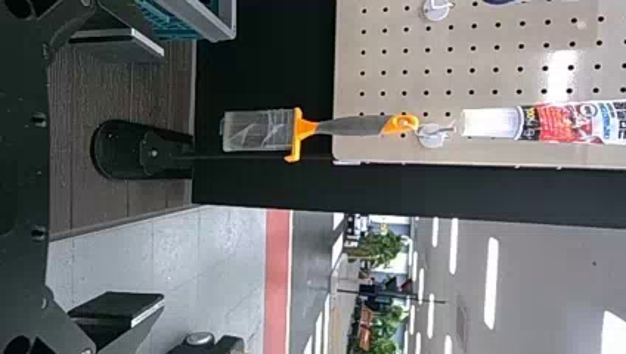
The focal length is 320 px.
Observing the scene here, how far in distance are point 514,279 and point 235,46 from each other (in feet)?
11.692

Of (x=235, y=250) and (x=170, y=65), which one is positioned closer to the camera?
(x=170, y=65)

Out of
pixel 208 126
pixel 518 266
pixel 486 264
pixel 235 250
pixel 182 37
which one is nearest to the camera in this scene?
pixel 182 37

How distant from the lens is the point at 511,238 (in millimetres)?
3306

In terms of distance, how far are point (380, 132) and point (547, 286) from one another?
324.9 centimetres

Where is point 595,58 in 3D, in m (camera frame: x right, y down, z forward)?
(0.336, -0.142, 0.385)

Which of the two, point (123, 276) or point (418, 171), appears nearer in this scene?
point (418, 171)

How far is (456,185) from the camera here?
46.0 centimetres

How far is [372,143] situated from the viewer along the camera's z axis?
0.445m

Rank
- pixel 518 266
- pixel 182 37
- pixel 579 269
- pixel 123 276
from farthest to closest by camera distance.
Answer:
pixel 518 266 → pixel 579 269 → pixel 123 276 → pixel 182 37

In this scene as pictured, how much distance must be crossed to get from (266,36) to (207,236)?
1.470 metres

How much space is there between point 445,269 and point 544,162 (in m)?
4.416

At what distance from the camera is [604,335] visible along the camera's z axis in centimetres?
224.5

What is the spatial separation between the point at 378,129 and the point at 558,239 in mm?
3204

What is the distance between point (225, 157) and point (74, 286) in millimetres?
848

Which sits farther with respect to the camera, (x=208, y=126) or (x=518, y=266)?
(x=518, y=266)

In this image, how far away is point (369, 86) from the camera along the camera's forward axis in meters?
0.443

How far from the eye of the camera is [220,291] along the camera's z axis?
1921mm

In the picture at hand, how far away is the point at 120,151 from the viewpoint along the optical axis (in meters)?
0.408

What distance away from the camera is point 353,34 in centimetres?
44.7

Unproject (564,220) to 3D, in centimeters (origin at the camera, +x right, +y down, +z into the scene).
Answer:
(33.3, 6.1, 42.9)

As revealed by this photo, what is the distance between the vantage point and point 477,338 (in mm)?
3435

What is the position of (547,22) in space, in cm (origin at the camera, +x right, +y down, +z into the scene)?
(28.6, -19.1, 39.7)
